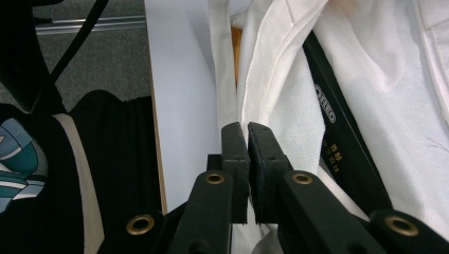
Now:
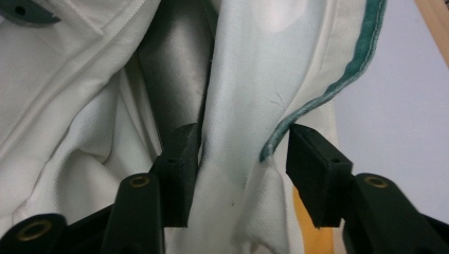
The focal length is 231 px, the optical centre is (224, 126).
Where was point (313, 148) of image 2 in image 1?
on the gripper
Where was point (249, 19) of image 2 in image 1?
[415, 66]
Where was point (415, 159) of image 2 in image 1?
out of view
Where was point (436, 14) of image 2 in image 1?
out of view
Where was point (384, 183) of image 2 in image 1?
on the gripper
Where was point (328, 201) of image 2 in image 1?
on the gripper
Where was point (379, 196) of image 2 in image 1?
on the gripper
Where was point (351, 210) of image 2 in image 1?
on the gripper
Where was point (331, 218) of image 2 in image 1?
on the gripper
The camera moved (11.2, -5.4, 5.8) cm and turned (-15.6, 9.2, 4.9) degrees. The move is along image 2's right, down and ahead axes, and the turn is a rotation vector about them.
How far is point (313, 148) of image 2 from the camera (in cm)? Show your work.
Match in image 1: it moves with the camera, so can't triangulate
Estimated depth ≈ 8.0 cm
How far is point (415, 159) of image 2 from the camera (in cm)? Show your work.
Match in image 1: out of view, so can't triangulate
Estimated depth ≈ 23.4 cm
